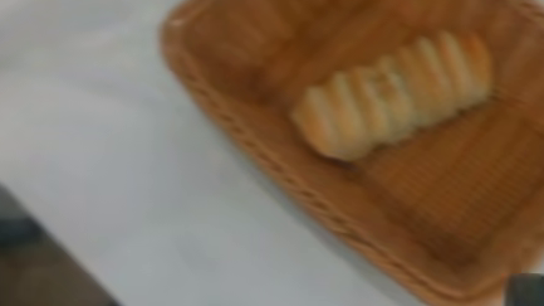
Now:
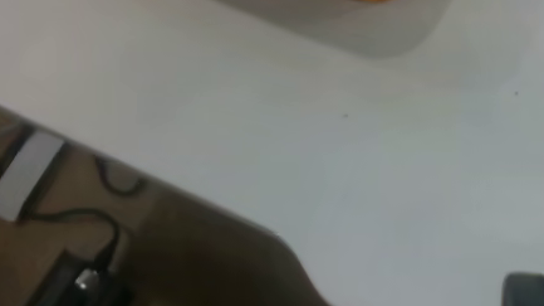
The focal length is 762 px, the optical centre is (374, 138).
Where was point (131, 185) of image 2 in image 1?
hidden
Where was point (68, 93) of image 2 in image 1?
[162, 288]
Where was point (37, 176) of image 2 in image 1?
hidden
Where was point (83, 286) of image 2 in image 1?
out of view
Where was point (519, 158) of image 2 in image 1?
out of view
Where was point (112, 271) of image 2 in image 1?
hidden
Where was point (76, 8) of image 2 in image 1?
[189, 205]
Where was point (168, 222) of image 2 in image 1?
hidden
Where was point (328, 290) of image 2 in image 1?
out of view
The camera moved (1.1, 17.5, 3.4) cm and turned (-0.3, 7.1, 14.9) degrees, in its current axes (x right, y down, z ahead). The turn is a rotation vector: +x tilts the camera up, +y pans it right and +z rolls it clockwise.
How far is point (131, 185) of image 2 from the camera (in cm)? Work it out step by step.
Same point in image 1: hidden, so can't triangulate
Depth ≈ 137.6 cm
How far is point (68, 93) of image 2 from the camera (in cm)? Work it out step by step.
Same point in image 1: (162, 288)
Lens distortion: small
With the camera's turn undone = (162, 288) rotated by (0.3, -7.1, -14.9) degrees = (106, 354)
Parallax in y = 354 - 93 = 261 px
Pixels from centre = 354 - 138 = 216 px
Depth = (focal length × move down - pixels from centre × move ahead) / parallax = (762 × 17.5 - 216 × 3.4) / 261 = (13335 - 734.4) / 261 = 12600.6 / 261 = 48.3 cm
